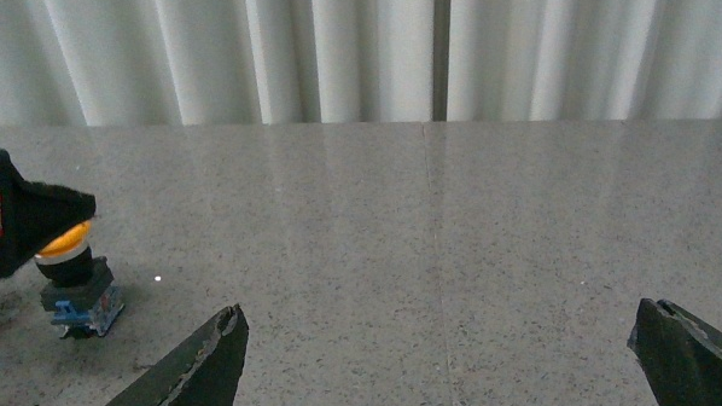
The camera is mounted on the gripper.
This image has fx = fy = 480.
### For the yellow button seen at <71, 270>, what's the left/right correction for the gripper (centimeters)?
Left: 19.9 cm.

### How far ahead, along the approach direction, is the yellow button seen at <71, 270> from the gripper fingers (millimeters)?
Roughly 155 mm.

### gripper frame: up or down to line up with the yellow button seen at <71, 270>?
Down.

